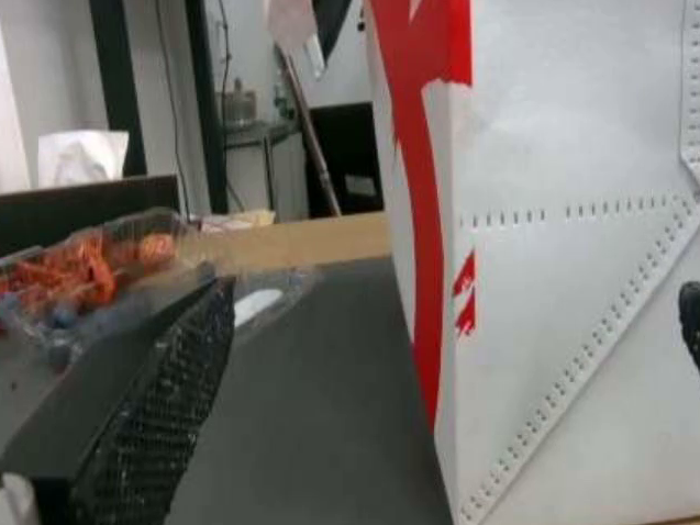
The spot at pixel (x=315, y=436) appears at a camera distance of 288 mm.
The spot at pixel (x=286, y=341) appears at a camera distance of 414 mm.
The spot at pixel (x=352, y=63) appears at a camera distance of 2715 mm.
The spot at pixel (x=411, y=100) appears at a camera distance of 208 mm.
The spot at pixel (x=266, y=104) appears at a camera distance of 2612 mm.
